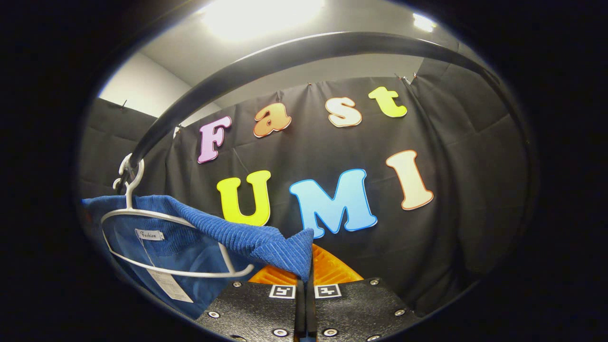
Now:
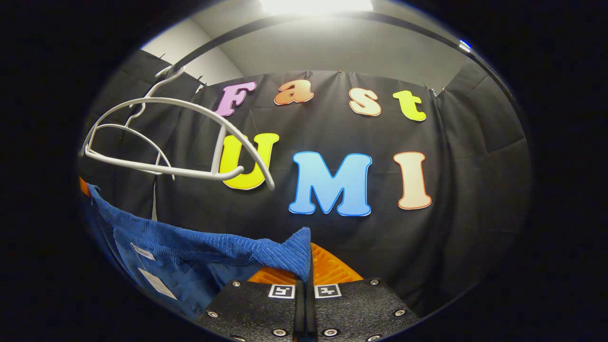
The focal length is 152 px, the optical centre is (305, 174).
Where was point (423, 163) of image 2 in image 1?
[416, 160]
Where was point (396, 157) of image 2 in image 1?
[388, 162]
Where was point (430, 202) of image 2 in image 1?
[432, 196]
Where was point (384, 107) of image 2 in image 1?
[364, 111]
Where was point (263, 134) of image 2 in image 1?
[254, 172]
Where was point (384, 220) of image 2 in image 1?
[393, 224]
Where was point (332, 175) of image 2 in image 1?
[332, 198]
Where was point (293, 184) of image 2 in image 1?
[297, 214]
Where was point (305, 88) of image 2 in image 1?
[280, 112]
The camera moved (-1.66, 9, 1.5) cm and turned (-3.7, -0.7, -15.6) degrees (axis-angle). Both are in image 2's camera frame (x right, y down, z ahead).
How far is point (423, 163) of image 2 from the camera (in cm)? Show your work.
Match in image 1: (416, 160)
Lens distortion: too large to triangulate
Estimated depth: about 54.9 cm
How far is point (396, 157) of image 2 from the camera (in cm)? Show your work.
Match in image 1: (388, 162)
Lens distortion: too large to triangulate
Estimated depth: about 58.4 cm
